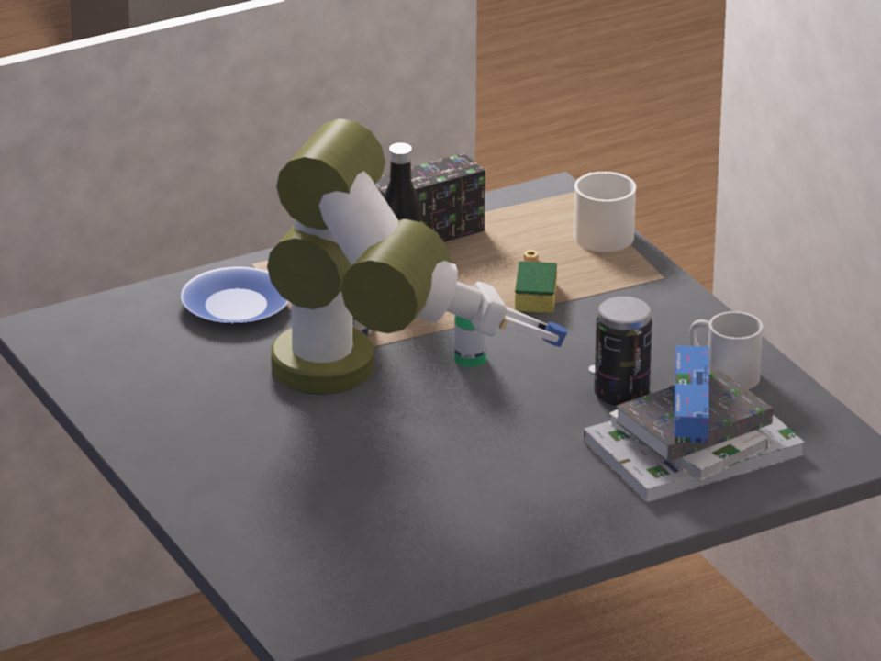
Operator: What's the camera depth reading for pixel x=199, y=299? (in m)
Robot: 5.34
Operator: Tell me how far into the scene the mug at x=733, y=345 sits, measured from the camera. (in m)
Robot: 5.11
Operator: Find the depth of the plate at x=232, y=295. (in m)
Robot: 5.36
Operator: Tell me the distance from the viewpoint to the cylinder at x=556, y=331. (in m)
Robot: 5.00
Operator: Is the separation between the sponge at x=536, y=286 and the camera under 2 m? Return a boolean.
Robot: False
